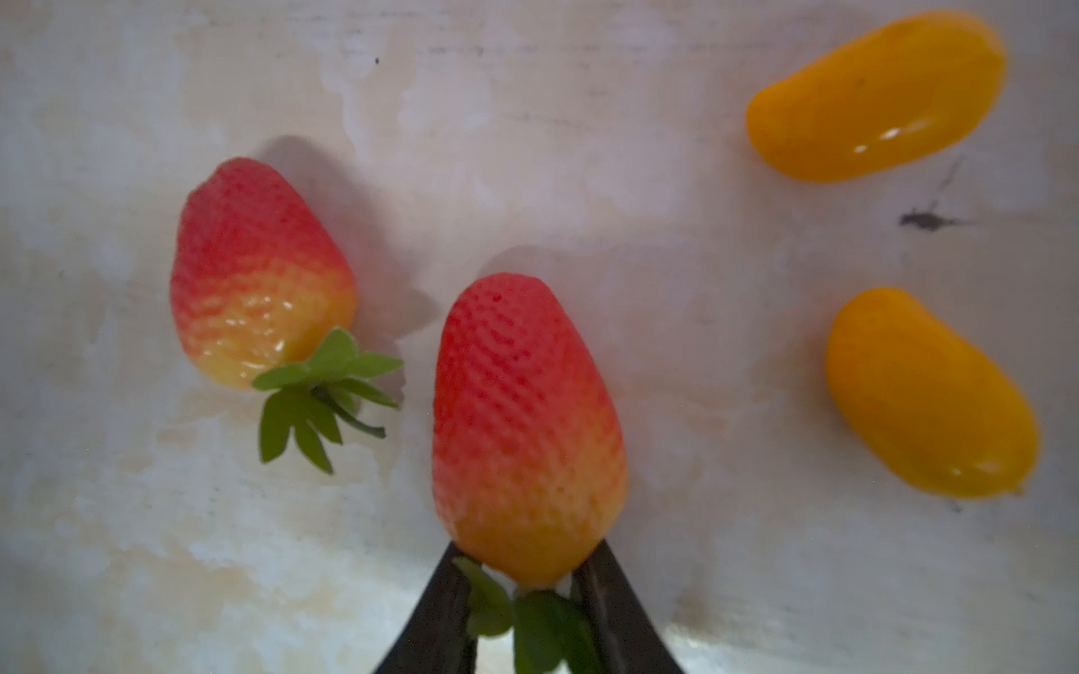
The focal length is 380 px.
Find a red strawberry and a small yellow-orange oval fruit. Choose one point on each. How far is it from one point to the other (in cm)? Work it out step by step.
Red strawberry: at (530, 529), depth ≈ 7.0 cm
Small yellow-orange oval fruit: at (905, 90), depth ≈ 6.7 cm
Offset across the image ≈ 10.0 cm
Depth offset = 7.0 − 6.7 = 0.3 cm
Straight-line distance = √(offset across the image² + depth offset²) = √(10.0² + 0.3²) = 10.0 cm
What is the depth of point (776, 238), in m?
0.088
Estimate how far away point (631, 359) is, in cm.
9.3
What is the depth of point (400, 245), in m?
0.104
